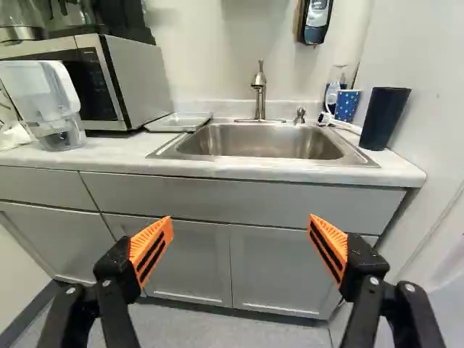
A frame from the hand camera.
Should a rope on the dark tumbler be pulled leftwards to centre it in the frame?
yes
Considering only the dark tumbler and the blue dotted cup, is the blue dotted cup in the foreground or the background?
the background
Using a heat-style depth colormap where near is light and far is dark, would the dark tumbler or the blue dotted cup be the lighter patch? Answer the blue dotted cup or the dark tumbler.
the dark tumbler
Want the dark tumbler closer to the image centre? Push it from which side, left or right?
right
Which side of the image, right or left, is farther from the blue dotted cup?
left
